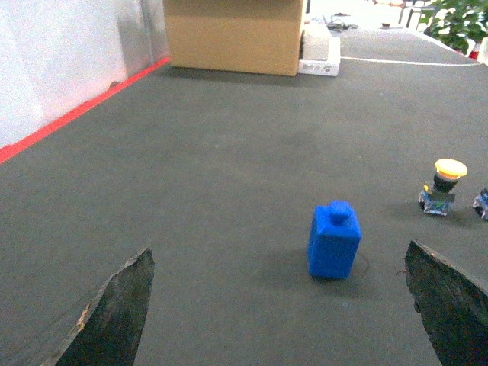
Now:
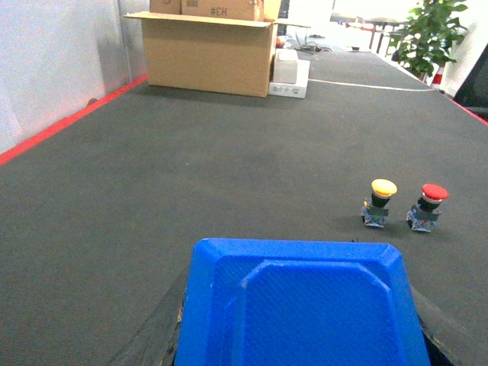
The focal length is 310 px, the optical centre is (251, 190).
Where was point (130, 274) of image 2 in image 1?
[162, 268]
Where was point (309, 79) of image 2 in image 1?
[341, 56]
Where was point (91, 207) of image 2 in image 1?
[117, 193]
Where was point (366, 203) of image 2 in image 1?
[427, 187]
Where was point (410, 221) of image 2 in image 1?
[479, 208]
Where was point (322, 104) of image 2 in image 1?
[358, 82]
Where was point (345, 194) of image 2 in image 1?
[395, 177]
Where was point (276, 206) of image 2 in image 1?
[319, 191]
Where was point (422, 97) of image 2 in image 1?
[469, 72]
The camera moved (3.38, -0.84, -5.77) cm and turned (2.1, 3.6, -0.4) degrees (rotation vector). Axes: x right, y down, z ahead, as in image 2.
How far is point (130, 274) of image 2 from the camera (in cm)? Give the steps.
In image 1: (162, 268)
Lens distortion: small
With the camera's turn undone = (162, 268) rotated by (-2.1, -3.6, 0.4) degrees = (139, 281)
Shift in x = 139 - 130 = 9 px, too small to triangulate
Depth by eye ~ 41.9 cm
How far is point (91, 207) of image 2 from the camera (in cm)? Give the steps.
In image 1: (117, 193)
Lens distortion: small
With the camera's turn undone = (117, 193) rotated by (-2.1, -3.6, 0.4) degrees = (93, 204)
Shift in y = 204 - 207 = -3 px, too small to triangulate
Depth by eye ~ 53.8 cm
